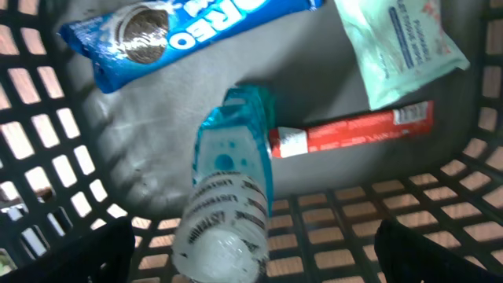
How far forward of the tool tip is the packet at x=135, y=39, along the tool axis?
0.139 metres ahead.

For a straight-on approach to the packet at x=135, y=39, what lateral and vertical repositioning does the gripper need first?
About 0.091 metres left and 0.057 metres up.

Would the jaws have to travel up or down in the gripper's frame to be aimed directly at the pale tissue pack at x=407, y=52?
Move the gripper up.

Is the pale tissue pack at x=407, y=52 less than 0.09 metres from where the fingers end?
nope

